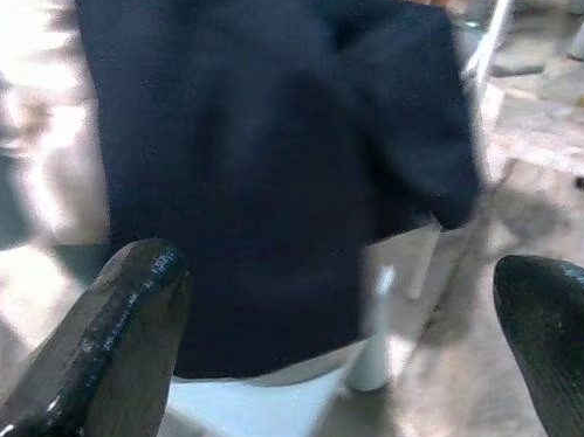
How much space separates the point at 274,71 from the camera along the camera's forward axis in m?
0.200

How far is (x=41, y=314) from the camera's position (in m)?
0.939

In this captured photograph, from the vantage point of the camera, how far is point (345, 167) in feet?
0.721

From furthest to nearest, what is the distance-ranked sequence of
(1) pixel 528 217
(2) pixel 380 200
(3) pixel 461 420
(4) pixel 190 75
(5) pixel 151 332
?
(1) pixel 528 217 → (3) pixel 461 420 → (2) pixel 380 200 → (4) pixel 190 75 → (5) pixel 151 332

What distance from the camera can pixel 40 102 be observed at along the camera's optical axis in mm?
238

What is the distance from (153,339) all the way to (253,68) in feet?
0.475

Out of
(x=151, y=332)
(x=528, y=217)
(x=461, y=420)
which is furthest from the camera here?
(x=528, y=217)

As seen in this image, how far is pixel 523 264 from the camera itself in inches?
3.55

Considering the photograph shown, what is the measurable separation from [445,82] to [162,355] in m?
0.243

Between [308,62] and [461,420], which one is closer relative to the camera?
[308,62]

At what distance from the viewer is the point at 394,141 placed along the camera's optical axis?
0.842ft

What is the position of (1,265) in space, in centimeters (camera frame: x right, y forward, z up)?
(-62.3, 104.4, -10.3)

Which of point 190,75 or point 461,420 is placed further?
point 461,420

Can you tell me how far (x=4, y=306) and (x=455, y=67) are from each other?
98.8 cm

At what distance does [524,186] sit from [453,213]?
1.011 meters

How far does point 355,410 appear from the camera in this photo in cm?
77.4

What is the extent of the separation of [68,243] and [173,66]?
11.2 centimetres

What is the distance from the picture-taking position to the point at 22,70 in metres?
0.236

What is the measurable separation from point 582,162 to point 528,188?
204mm

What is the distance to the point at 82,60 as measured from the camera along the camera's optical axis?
19.9cm

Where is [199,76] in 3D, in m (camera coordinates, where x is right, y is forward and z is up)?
(-0.036, 0.192, 0.056)

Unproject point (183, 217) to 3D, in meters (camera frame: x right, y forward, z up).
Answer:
(-0.043, 0.191, 0.000)
